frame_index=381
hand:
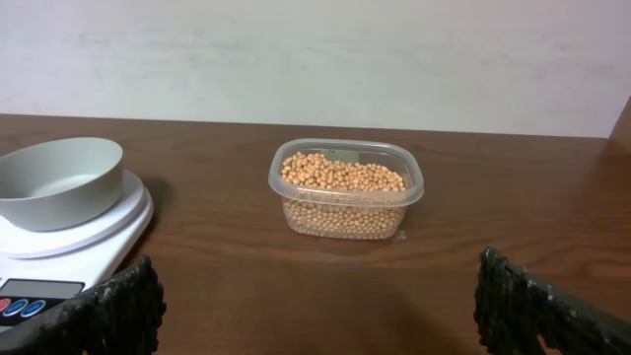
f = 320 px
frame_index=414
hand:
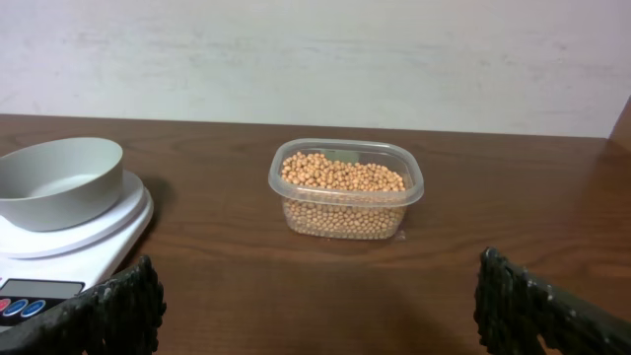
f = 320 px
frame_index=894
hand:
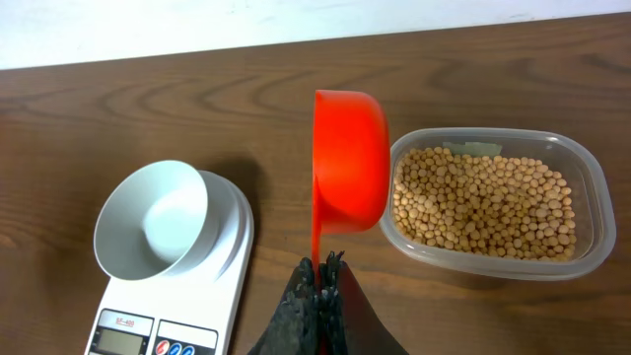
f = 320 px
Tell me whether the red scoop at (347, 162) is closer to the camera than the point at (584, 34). yes
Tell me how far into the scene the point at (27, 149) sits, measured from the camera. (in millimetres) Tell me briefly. Close to 523 millimeters.
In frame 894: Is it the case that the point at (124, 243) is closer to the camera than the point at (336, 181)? no
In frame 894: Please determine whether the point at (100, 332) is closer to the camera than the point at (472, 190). no
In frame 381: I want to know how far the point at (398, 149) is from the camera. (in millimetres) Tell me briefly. 385 millimeters or so.
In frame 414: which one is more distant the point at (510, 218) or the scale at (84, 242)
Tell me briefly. The point at (510, 218).
